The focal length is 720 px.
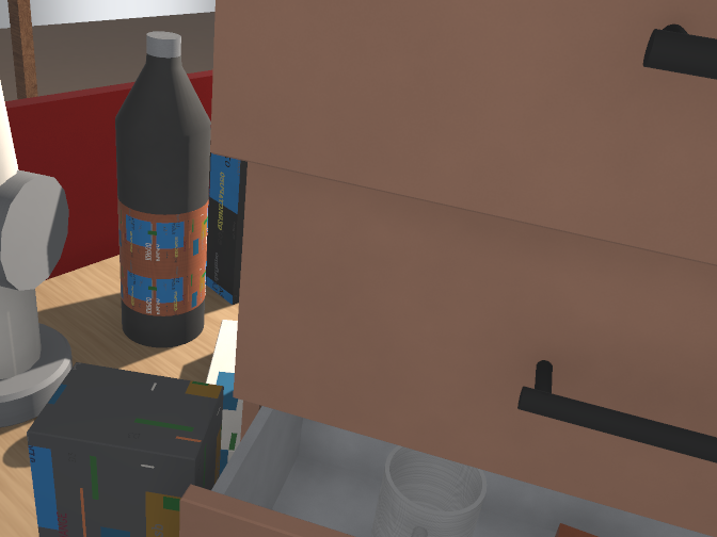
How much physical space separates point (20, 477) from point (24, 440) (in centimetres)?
4.4

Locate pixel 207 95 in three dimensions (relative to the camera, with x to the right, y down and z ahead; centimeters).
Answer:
(-19.2, -22.1, 91.3)

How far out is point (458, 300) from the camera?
14.05 inches

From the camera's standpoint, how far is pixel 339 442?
23.78 inches

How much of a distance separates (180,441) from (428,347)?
16.0 centimetres

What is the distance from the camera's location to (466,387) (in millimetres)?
378

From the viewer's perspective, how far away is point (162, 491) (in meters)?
0.42

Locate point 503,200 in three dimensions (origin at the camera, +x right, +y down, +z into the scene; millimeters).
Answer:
(56, -26, 281)

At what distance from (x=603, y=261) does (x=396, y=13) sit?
0.487 ft

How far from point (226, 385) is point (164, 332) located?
127 mm

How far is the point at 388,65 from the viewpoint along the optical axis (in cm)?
26.9

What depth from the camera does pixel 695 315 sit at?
330 millimetres

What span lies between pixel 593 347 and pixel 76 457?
0.966ft

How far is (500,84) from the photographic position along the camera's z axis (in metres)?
0.26

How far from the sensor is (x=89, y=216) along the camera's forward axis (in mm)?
843

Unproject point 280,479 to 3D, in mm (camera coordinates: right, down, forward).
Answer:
(-62, 168, 570)

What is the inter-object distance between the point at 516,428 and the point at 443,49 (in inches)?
8.26

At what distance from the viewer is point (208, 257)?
0.85 metres
